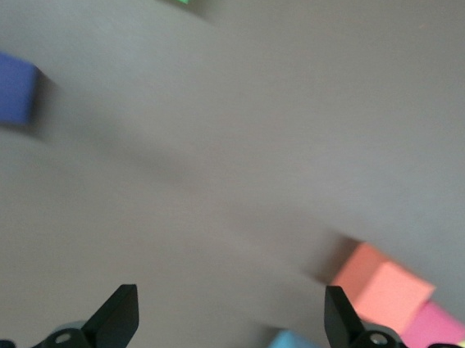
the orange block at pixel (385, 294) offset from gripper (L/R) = right: 14.2 cm
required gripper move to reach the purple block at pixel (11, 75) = left: 20.7 cm; up: 14.9 cm; forward: 13.4 cm
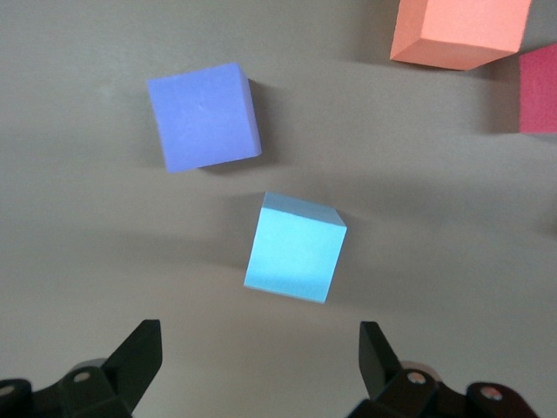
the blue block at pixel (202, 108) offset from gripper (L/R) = left: 3.9 cm
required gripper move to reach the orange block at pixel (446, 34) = right: 11.0 cm; up: 16.6 cm; forward: 5.3 cm
